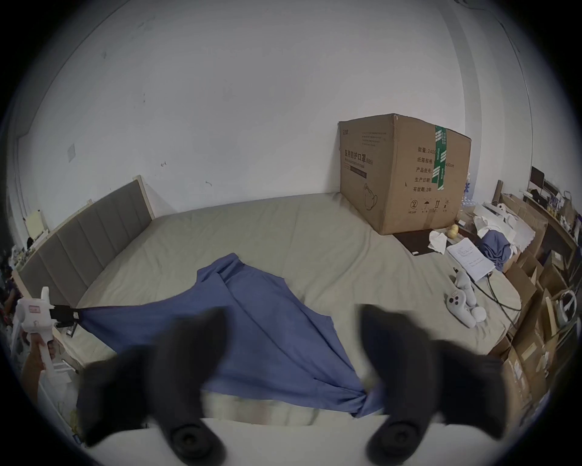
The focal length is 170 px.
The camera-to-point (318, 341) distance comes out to 0.313 meters.
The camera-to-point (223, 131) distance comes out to 0.924 meters.
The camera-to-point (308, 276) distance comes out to 0.513 meters.
